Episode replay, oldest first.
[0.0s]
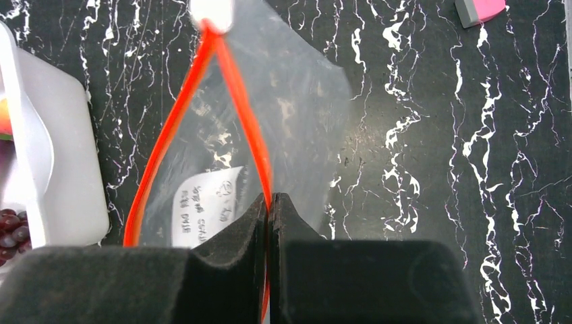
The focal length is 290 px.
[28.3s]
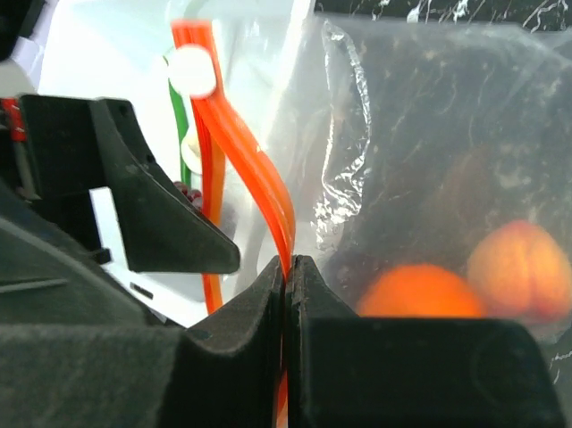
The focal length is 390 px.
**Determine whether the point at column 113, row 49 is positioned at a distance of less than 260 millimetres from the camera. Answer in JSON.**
{"answer": false}

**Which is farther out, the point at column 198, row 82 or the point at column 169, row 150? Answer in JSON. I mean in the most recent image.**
{"answer": "point at column 169, row 150"}

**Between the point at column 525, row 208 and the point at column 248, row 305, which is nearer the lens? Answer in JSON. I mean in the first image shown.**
{"answer": "point at column 248, row 305"}

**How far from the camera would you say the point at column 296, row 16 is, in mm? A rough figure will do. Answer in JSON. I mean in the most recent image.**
{"answer_mm": 295}

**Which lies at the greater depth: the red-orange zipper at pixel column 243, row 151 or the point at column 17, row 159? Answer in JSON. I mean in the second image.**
{"answer": "point at column 17, row 159"}

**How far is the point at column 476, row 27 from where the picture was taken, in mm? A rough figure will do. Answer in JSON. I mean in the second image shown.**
{"answer_mm": 357}

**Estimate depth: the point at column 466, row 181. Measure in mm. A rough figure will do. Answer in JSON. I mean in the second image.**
{"answer_mm": 347}

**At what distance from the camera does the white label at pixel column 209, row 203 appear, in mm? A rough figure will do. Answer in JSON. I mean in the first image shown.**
{"answer_mm": 433}

